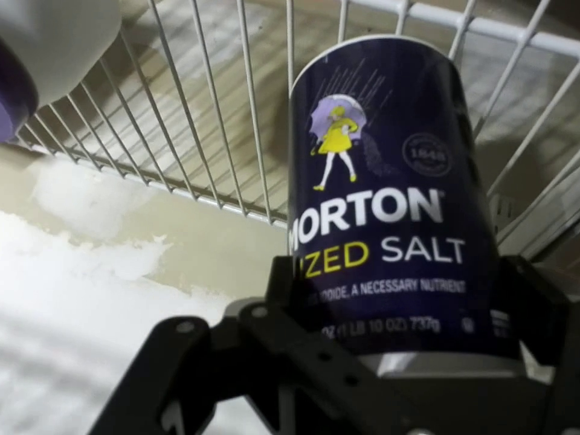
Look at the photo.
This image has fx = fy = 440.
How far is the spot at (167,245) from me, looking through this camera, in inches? Estimated at 17.2 inches.
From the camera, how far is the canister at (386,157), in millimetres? Somewhere near 147 millimetres.
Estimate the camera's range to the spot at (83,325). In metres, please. Its depth is about 0.403 metres.
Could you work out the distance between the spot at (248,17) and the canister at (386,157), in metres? Close to 0.116 metres.
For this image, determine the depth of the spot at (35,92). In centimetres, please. The camera is 20.7 centimetres from the spot at (35,92).
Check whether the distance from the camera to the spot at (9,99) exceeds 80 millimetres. yes
